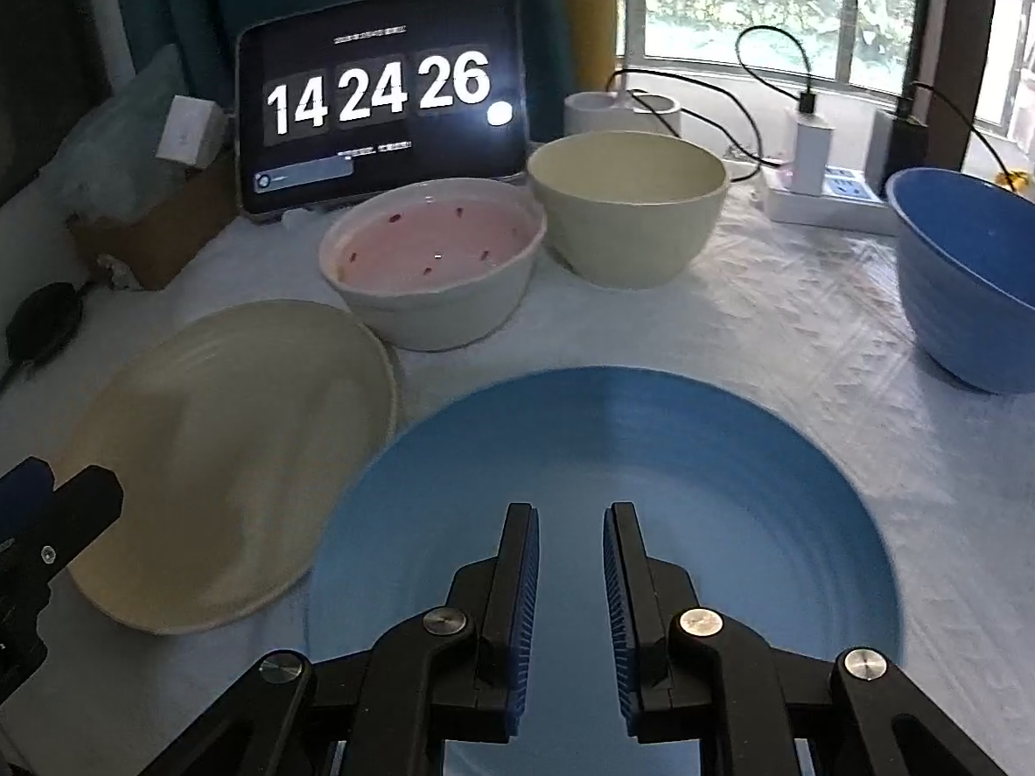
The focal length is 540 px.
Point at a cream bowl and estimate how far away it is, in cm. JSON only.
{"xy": [631, 206], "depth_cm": 26.0}
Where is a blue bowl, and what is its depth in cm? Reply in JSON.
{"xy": [1010, 300], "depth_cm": 17.3}
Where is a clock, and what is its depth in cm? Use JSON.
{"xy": [364, 99], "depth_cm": 37.3}
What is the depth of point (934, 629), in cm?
16.0
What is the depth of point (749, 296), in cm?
31.2
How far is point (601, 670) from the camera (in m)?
0.16
